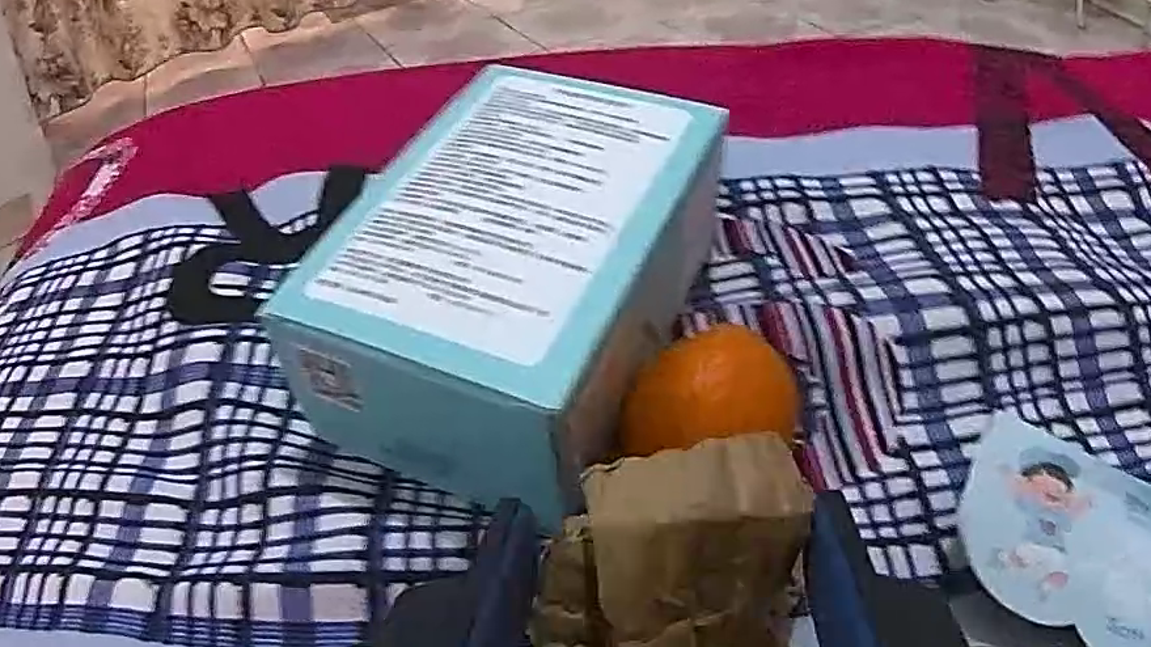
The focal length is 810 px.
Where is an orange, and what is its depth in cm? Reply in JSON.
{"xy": [711, 389], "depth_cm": 16.1}
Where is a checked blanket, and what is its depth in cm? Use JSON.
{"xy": [169, 455], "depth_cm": 17.3}
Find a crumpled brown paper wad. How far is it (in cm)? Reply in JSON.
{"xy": [673, 579], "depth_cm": 10.8}
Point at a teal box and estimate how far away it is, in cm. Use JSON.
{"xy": [496, 271], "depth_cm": 16.1}
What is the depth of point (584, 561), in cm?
11.0
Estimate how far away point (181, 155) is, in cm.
28.0
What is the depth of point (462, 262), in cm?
16.2
